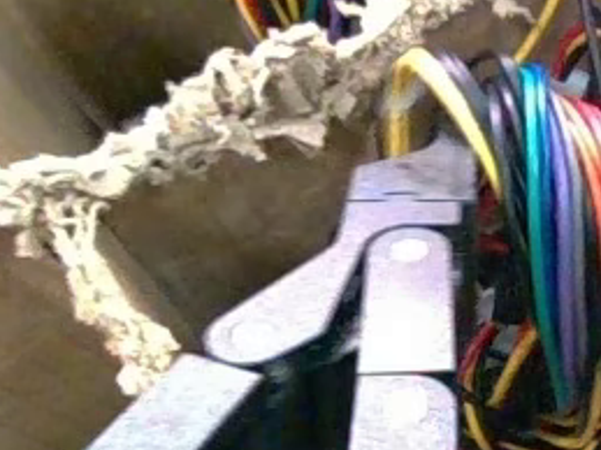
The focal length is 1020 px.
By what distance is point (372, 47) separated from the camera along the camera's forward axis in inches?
6.35

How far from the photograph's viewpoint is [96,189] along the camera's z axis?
0.15m

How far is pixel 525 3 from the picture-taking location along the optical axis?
0.547 ft

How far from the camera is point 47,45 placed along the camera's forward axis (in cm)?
24.5
